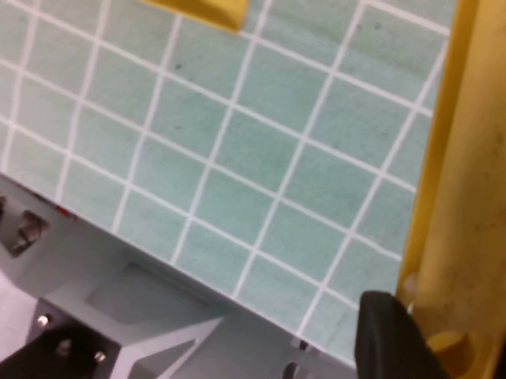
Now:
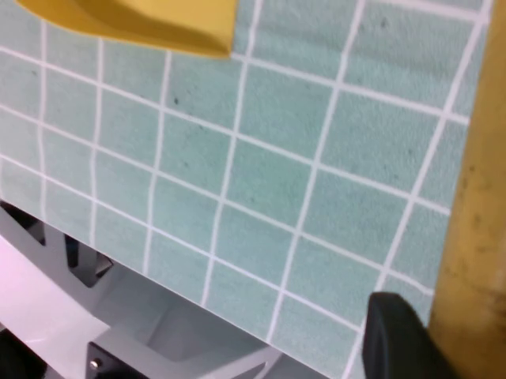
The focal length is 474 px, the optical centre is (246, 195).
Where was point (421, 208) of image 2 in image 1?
[388, 183]
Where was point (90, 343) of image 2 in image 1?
[39, 299]
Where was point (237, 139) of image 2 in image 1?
[234, 109]
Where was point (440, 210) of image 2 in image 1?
[403, 185]
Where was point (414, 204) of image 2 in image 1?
[382, 179]
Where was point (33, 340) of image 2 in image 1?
out of view
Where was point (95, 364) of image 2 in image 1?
[45, 319]
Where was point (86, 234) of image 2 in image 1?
[53, 188]
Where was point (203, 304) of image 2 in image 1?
[173, 262]
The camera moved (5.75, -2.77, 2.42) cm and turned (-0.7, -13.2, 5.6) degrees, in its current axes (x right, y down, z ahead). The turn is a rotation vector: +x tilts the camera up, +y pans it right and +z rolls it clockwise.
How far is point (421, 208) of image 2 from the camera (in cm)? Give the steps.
Match in image 1: (388, 183)
Lens distortion: small
Corrected for the turn = (388, 183) rotated by (0.7, 13.2, -5.6) degrees = (516, 155)
Disparity in x = 516 - 421 = 95 px
Pixels from centre = 516 - 246 = 270 px
Depth = (focal length * move right - pixels from centre * move ahead) / disparity = (474 * 5.75 - 270 * 2.42) / 95 = (2725.5 - 653.4) / 95 = 2072.1 / 95 = 21.8 cm
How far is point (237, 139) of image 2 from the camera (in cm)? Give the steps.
Match in image 1: (234, 109)
Lens distortion: small
Corrected for the turn = (234, 109) rotated by (0.7, 13.2, -5.6) degrees = (336, 97)
Disparity in x = 336 - 237 = 99 px
Pixels from centre = 336 - 246 = 90 px
Depth = (focal length * move right - pixels from centre * move ahead) / disparity = (474 * 5.75 - 90 * 2.42) / 99 = (2725.5 - 217.8) / 99 = 2507.7 / 99 = 25.3 cm
